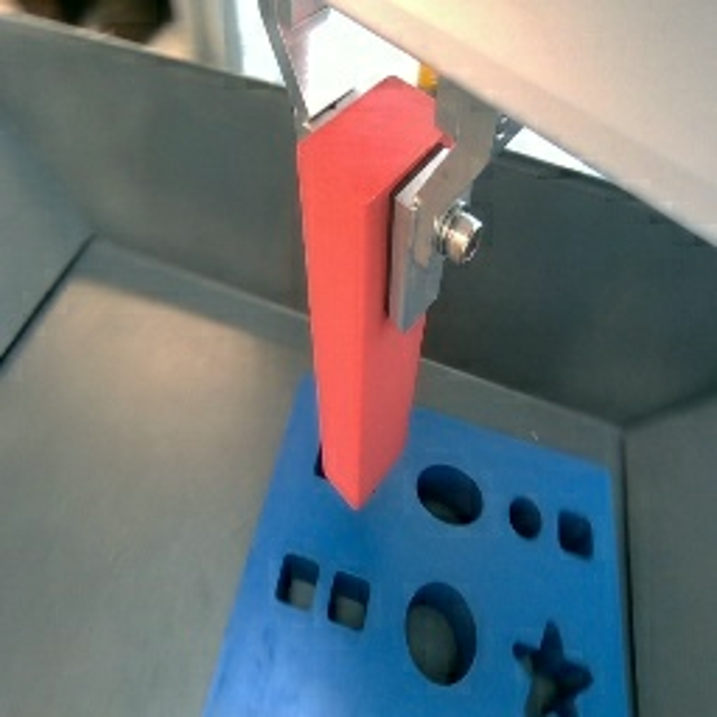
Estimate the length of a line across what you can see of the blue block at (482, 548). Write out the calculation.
Physical size ≈ 23.3 cm
Opposite edges: (253, 548), (614, 548)
Apparent size = 614 − 253 = 361 px
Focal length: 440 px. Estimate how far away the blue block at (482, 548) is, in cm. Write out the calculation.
Distance = focal length × physical size ÷ apparent size = 440 × 23.3 ÷ 361 = 28.4 cm
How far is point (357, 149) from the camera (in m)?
0.110
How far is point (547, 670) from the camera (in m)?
0.270
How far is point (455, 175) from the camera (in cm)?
10.0
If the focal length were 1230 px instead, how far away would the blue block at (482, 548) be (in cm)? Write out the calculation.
Distance = focal length × physical size ÷ apparent size = 1230 × 23.3 ÷ 361 = 79.4 cm
